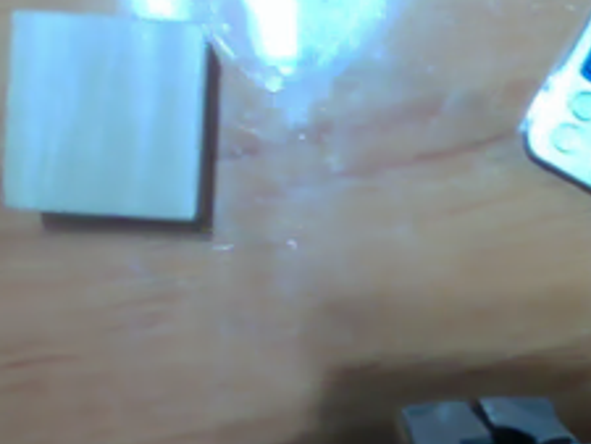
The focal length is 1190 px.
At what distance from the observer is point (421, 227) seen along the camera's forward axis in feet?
1.364

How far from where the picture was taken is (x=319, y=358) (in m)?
0.418

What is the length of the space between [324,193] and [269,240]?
25mm

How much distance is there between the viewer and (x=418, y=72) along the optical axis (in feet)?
1.356

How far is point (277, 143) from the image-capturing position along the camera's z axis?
16.34 inches

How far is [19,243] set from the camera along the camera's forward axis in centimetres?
41.7

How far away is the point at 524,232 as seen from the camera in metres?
0.416

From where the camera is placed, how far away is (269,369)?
418 millimetres

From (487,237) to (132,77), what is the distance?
139 mm

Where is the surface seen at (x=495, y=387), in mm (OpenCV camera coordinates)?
(69, 57, 418)

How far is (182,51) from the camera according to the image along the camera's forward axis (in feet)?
1.175

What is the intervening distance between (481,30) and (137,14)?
120mm

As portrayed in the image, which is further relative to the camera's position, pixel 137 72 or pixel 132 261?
pixel 132 261

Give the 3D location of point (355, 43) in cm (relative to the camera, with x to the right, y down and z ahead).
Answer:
(2.1, -6.2, 41.3)

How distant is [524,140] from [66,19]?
0.533 ft

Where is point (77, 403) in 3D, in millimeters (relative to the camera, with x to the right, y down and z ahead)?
(-77, 64, 419)

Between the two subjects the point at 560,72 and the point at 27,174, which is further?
the point at 560,72

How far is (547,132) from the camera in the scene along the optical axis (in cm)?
40.4

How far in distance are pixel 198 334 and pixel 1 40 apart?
124mm

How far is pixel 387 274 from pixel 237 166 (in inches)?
2.54
